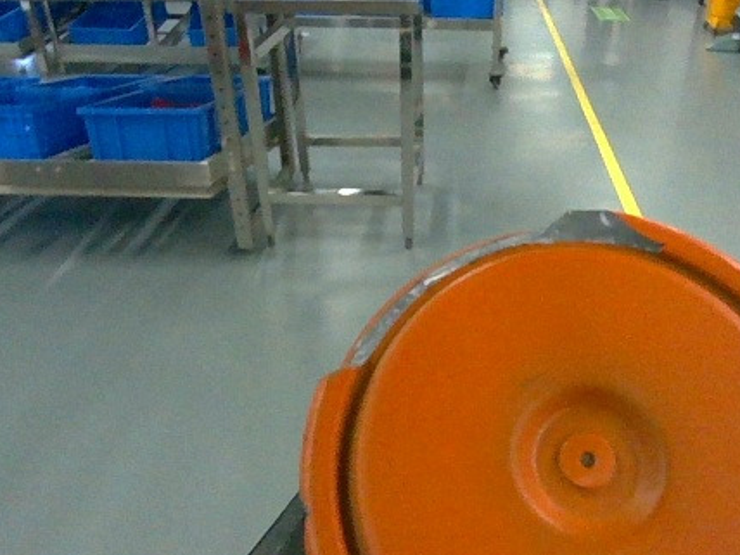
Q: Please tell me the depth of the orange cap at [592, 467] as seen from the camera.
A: Estimated at 66 mm.
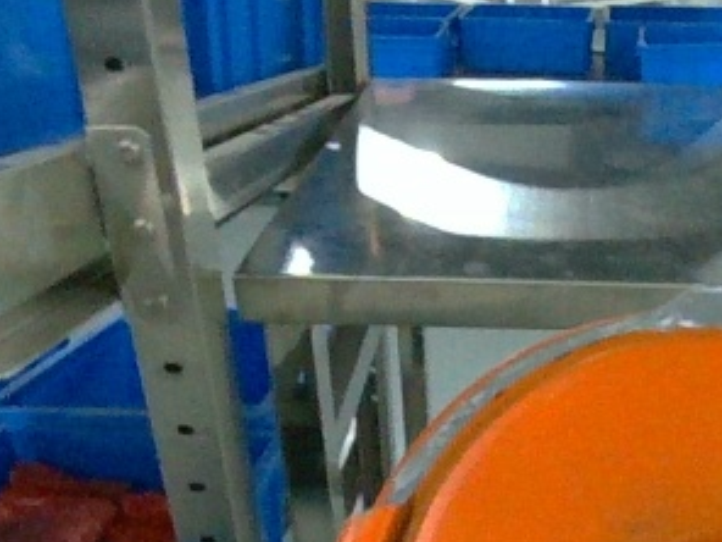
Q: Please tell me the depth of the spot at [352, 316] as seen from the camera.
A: Estimated at 723 mm.
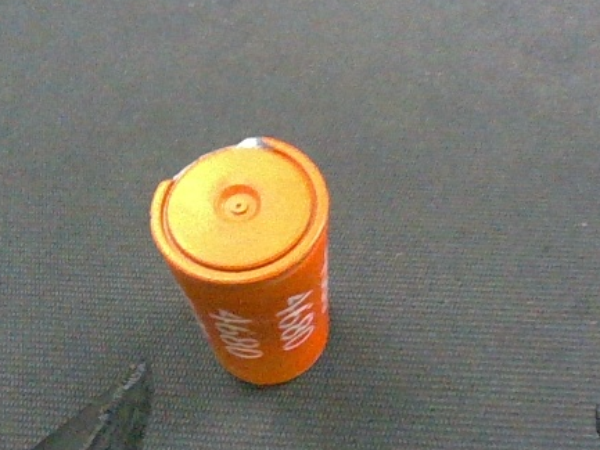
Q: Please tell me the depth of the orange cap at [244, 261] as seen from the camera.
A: Estimated at 135 mm.
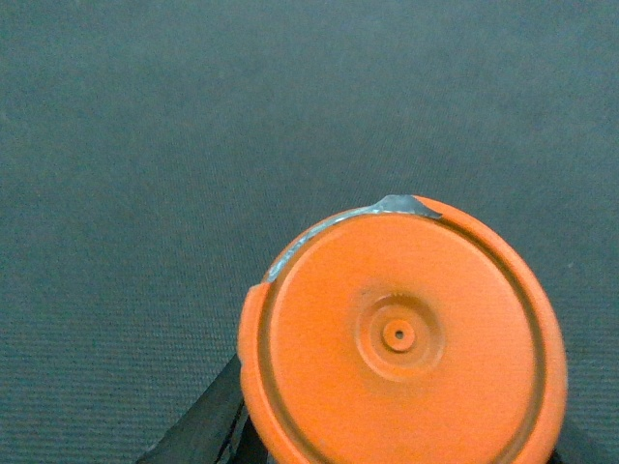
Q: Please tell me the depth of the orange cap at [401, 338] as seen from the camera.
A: Estimated at 62 mm.
